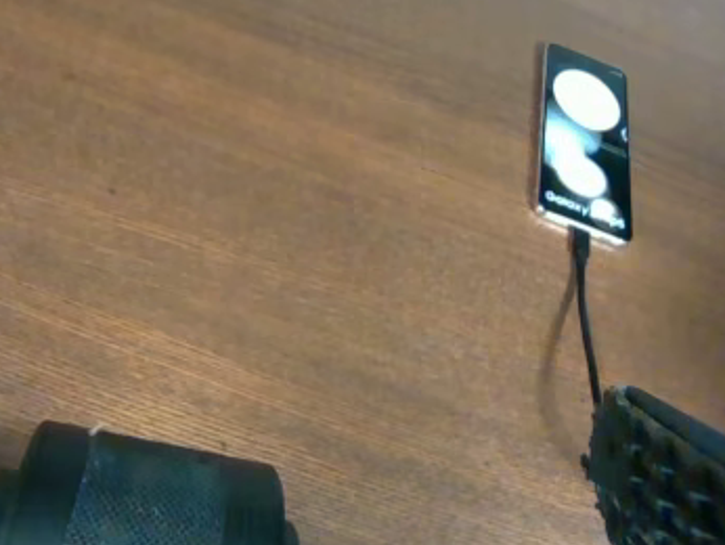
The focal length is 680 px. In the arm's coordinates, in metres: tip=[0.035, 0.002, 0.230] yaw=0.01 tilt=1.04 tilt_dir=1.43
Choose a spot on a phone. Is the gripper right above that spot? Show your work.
Phone: at (583, 195)
Spot straight below the gripper: (139, 543)
Gap right in the image ≈ 0.274 m
Gap up in the image ≈ 0.218 m
Image right, in the arm's axes = (cos(yaw), sin(yaw)) = (cos(0.01), sin(0.01)) = (1.000, 0.010)
Image up, in the arm's axes = (-sin(yaw), cos(yaw)) = (-0.010, 1.000)
Move = gap right × image right + gap up × image up = 0.274 × (1.000, 0.010) + 0.218 × (-0.010, 1.000) = (0.272, 0.221) m
Goal = tip + move = (0.035, 0.002) + (0.272, 0.221) = (0.307, 0.223) m
Length of the move = √(0.272² + 0.221²) = 0.350 m
Lined up (within 0.02 m)? 0.350 ≥ 0.02, so no
